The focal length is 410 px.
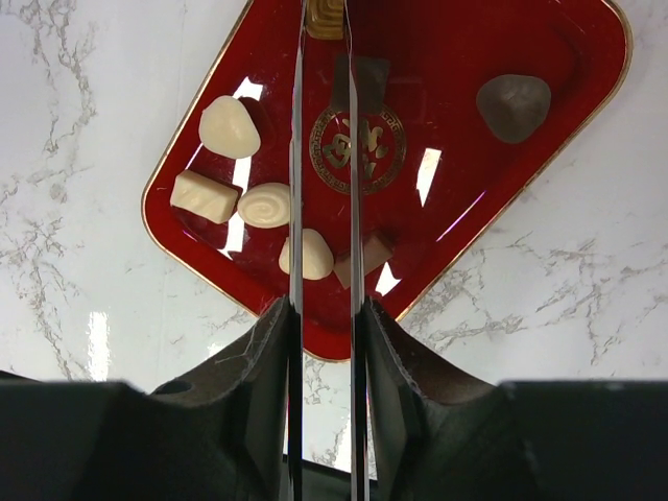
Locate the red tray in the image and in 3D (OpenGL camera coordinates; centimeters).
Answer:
[469,176], at (7.7, 4.2, -22.9)

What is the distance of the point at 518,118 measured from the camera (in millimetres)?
196

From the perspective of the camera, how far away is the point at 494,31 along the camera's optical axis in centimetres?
20.3

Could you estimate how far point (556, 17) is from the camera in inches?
7.70

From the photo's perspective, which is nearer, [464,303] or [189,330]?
[464,303]

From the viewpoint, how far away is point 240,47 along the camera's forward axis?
211 millimetres

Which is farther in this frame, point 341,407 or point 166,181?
point 341,407

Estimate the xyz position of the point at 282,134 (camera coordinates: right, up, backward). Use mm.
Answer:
(-29, 67, -235)

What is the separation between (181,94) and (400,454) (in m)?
0.235

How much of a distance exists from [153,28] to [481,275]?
0.782 ft

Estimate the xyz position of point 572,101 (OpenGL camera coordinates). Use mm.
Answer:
(120, 75, -202)

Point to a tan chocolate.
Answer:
(326, 8)

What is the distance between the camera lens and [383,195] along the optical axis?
0.784ft

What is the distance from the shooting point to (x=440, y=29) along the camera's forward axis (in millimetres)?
206

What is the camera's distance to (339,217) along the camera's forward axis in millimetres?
247

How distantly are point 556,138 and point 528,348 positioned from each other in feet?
0.440

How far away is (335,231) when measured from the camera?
25.0cm

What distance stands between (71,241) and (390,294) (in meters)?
0.223

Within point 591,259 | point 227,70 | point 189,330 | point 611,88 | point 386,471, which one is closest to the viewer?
point 386,471
